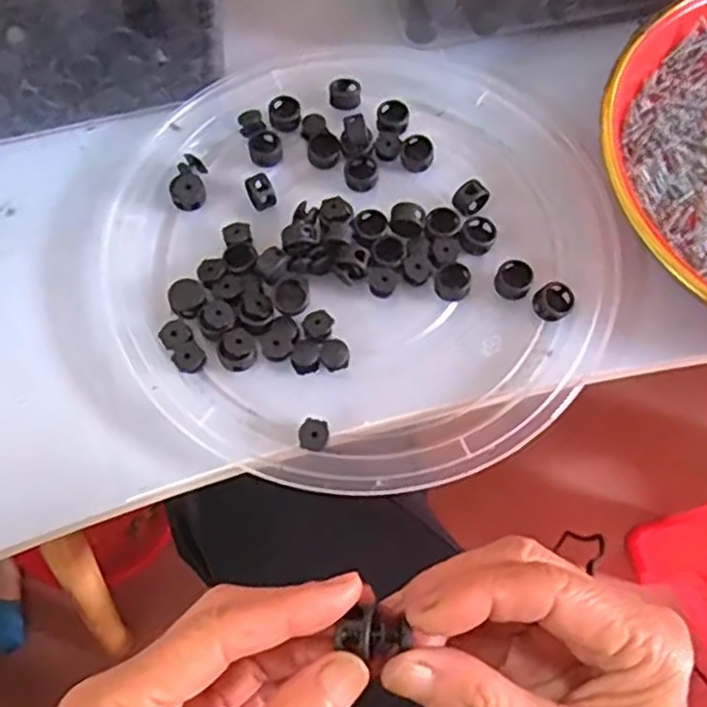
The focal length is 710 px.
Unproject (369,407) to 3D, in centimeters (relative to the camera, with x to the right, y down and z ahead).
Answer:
(0.7, 2.5, 32.1)

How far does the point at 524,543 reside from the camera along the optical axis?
22.6cm

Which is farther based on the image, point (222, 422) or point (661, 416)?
point (661, 416)

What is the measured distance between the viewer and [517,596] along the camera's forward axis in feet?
0.66

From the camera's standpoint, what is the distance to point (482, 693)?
0.660 ft

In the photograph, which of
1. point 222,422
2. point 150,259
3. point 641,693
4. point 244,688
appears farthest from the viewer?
point 150,259

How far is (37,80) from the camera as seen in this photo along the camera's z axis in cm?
34.4

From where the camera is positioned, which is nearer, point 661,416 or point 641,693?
point 641,693

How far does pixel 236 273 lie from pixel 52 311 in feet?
0.29

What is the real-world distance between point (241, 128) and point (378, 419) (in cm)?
17.3

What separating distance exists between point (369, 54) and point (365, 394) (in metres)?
0.20

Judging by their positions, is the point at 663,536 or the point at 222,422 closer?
the point at 222,422

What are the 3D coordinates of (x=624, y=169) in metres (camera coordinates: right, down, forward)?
(0.130, -0.088, 0.340)

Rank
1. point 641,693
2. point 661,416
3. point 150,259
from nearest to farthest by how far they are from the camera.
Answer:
point 641,693 < point 150,259 < point 661,416

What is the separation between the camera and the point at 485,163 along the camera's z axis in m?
0.37

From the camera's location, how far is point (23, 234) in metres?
0.35

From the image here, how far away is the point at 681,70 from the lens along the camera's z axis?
14.86 inches

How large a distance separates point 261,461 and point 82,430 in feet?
0.28

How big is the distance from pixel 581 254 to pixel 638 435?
0.78 m

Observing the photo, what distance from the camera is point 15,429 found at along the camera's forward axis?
31.7 cm

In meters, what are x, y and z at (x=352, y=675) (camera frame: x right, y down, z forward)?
(0.000, 0.090, 0.199)

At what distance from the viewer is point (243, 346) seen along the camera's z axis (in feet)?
1.02

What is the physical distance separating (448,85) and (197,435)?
0.23 metres
